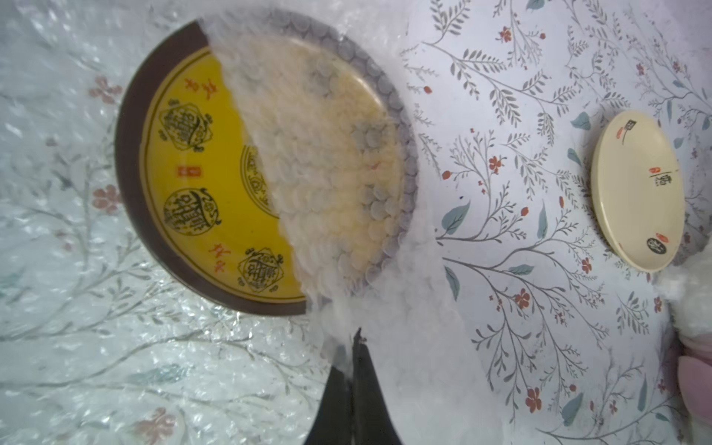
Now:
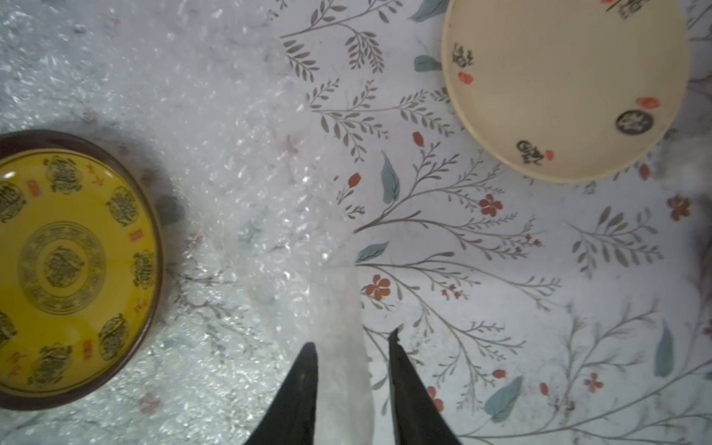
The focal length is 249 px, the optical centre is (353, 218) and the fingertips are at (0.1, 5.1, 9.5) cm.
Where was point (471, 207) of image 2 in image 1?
[578, 262]
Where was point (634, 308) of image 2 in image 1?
[635, 361]
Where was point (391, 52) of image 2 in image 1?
[558, 136]
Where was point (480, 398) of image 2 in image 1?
[560, 404]
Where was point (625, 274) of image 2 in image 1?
[634, 337]
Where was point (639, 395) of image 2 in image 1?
[630, 421]
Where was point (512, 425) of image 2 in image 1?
[573, 430]
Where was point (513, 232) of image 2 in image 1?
[593, 288]
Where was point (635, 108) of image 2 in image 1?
[656, 238]
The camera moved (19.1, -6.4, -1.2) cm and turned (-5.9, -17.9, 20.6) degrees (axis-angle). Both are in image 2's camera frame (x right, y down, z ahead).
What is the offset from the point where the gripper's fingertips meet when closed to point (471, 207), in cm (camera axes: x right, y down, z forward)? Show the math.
In image 1: (578, 262)
Lens distortion: small
With the camera's turn undone = (578, 262) rotated by (5.9, 17.9, -20.6) degrees = (782, 111)
Parallax in x = 782 - 471 = 311 px
Pixels from centre = 782 - 353 = 429 px
Depth = (focal length × move right - pixels from centre × move ahead) / parallax = (249 × 19.1 - 429 × (-1.2)) / 311 = (4755.9 - (-514.8)) / 311 = 5270.7 / 311 = 16.9 cm
Right of the camera = (x - centre x) × depth / focal length = (471 - 353) × 16.9 / 249 = 8.0 cm
Down from the camera = (y - centre y) × depth / focal length = (207 - 218) × 16.9 / 249 = -0.7 cm
Offset = (right, down, depth) - fingertips = (8.0, -0.7, 16.9) - (0.1, 5.1, 9.5) = (7.9, -5.8, 7.4) cm
Is that point where the fingertips would close? no
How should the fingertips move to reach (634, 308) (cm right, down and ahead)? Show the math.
In image 1: (635, 361)
Lens distortion: small
With the camera's turn undone = (635, 361) rotated by (5.9, 17.9, -20.6) degrees = (962, 221)
Parallax in x = 962 - 634 = 328 px
Pixels from centre = 962 - 353 = 609 px
Depth = (focal length × move right - pixels from centre × move ahead) / parallax = (249 × 19.1 - 609 × (-1.2)) / 328 = (4755.9 - (-730.8)) / 328 = 5486.7 / 328 = 16.7 cm
Right of the camera ≈ 18.9 cm
Down from the camera ≈ 5.7 cm
Offset = (right, down, depth) - fingertips = (18.9, 5.7, 16.7) - (0.1, 5.1, 9.5) = (18.8, 0.6, 7.2) cm
Is that point where the fingertips would close? no
